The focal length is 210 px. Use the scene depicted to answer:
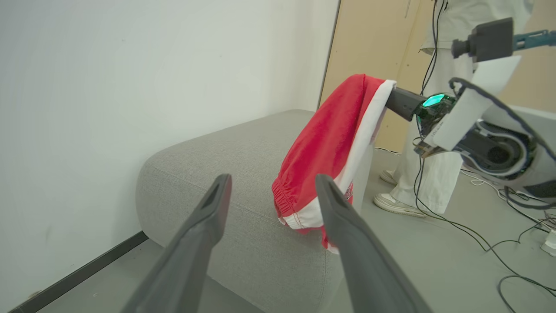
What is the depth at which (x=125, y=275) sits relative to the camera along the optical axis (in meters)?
0.568

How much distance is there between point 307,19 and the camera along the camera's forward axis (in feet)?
3.845

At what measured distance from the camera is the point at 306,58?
130.3cm

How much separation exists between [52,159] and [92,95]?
0.499 feet

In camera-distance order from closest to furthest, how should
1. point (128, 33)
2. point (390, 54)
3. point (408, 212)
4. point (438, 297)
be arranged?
point (128, 33)
point (438, 297)
point (408, 212)
point (390, 54)

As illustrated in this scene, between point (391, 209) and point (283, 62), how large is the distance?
89.9 cm

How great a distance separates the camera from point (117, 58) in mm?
446

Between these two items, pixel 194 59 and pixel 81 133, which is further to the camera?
pixel 194 59

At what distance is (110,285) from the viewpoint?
0.538 meters

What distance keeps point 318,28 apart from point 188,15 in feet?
3.471

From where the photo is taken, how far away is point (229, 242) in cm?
40.6

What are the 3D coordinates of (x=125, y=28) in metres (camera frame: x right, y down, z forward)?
(-0.331, -0.302, 0.438)

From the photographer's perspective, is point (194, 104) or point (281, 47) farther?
point (281, 47)

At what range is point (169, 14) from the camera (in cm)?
51.0

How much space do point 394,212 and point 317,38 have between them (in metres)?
1.162

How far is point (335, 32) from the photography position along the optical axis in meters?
1.667

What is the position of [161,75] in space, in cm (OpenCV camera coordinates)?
(-30.5, -24.0, 54.4)

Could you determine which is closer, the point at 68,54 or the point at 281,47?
the point at 68,54

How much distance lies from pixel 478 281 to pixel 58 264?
4.023ft

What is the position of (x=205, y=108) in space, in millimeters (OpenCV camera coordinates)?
(-244, -196, 706)

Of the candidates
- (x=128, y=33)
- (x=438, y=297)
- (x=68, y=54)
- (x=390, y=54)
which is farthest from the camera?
(x=390, y=54)

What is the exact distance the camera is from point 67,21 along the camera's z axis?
35.4 centimetres

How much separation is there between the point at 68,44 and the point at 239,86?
0.525 meters
